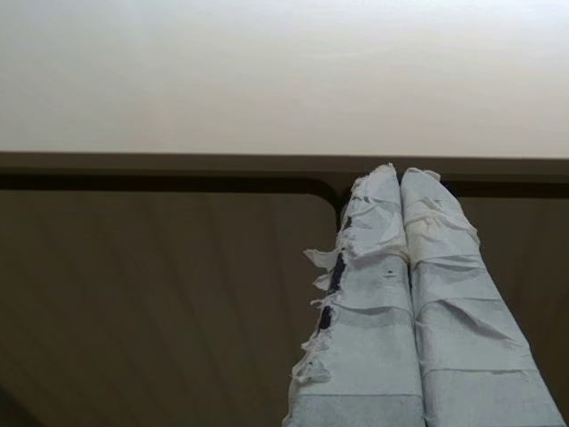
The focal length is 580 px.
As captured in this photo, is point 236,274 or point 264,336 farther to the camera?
point 264,336

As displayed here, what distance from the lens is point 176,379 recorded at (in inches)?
26.60

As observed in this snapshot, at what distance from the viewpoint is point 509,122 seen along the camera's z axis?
1.313 ft

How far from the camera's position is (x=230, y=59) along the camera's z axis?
1.563 feet

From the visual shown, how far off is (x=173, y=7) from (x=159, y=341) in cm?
32.2

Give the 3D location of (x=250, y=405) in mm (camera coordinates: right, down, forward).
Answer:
(-40, 232, 711)

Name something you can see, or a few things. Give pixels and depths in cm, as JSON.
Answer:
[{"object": "cabinet", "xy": [72, 326], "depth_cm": 60.5}]

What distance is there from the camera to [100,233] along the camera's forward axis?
48.0 cm

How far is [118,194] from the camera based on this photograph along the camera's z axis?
442mm

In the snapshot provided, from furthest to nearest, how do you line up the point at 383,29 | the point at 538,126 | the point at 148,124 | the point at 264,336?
the point at 264,336
the point at 383,29
the point at 148,124
the point at 538,126

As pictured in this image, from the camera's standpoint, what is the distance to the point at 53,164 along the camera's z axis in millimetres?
429

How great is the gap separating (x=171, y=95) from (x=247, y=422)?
0.47m

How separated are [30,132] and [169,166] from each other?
10.6cm

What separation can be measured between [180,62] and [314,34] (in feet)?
0.37

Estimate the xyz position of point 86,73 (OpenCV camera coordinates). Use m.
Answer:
(-0.154, -0.110, 0.480)

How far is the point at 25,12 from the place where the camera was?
54.9cm

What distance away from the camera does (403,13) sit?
503 mm

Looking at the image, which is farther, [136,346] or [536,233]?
[136,346]
